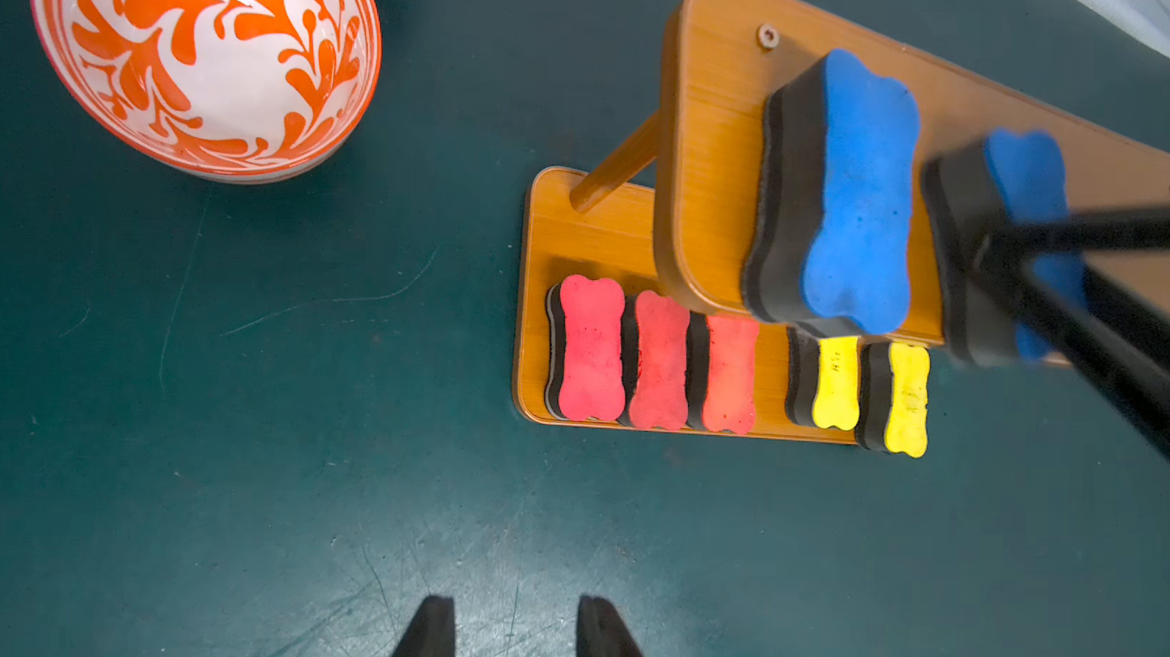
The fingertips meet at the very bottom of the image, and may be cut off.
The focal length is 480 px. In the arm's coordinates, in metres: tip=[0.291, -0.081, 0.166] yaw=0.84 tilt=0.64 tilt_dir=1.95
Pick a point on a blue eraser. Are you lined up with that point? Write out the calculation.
Blue eraser: pixel (1025, 161)
Going straight down, the gripper lands at: (422, 492)
Error right in the picture: about 0.160 m
Error up in the picture: about 0.110 m
Picture right, in the arm's axes = (cos(yaw), sin(yaw)) = (cos(0.84), sin(0.84)) = (0.667, 0.745)
Picture up, in the arm's axes = (-sin(yaw), cos(yaw)) = (-0.745, 0.667)
Move = error right * picture right + error up * picture up = 0.160 * (0.667, 0.745) + 0.110 * (-0.745, 0.667) = (0.025, 0.193) m
Goal = tip + move = (0.291, -0.081) + (0.025, 0.193) = (0.316, 0.112) m
Length of the move = sqrt(0.025^2 + 0.193^2) = 0.195 m
Lined up (within 0.02 m)? 0.195 >= 0.02, so no
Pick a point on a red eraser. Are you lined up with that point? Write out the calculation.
Red eraser: pixel (584, 395)
Going straight down, the gripper lands at: (422, 492)
Error right in the picture: about 0.078 m
Error up in the picture: about 0.047 m
Picture right, in the arm's axes = (cos(yaw), sin(yaw)) = (cos(0.84), sin(0.84)) = (0.667, 0.745)
Picture up, in the arm's axes = (-sin(yaw), cos(yaw)) = (-0.745, 0.667)
Move = error right * picture right + error up * picture up = 0.078 * (0.667, 0.745) + 0.047 * (-0.745, 0.667) = (0.017, 0.089) m
Goal = tip + move = (0.291, -0.081) + (0.017, 0.089) = (0.308, 0.008) m
Length of the move = sqrt(0.017^2 + 0.089^2) = 0.091 m
Lined up (within 0.02 m)? 0.091 >= 0.02, so no
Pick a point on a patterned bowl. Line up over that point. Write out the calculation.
Patterned bowl: pixel (215, 48)
Going straight down, the gripper lands at: (422, 492)
Error right in the picture: about -0.097 m
Error up in the picture: about 0.190 m
Picture right, in the arm's axes = (cos(yaw), sin(yaw)) = (cos(0.84), sin(0.84)) = (0.667, 0.745)
Picture up, in the arm's axes = (-sin(yaw), cos(yaw)) = (-0.745, 0.667)
Move = error right * picture right + error up * picture up = -0.097 * (0.667, 0.745) + 0.190 * (-0.745, 0.667) = (-0.206, 0.054) m
Goal = tip + move = (0.291, -0.081) + (-0.206, 0.054) = (0.085, -0.027) m
Length of the move = sqrt((-0.206)^2 + 0.054^2) = 0.213 m
Lined up before moving (within 0.02 m)? 0.213 >= 0.02, so no
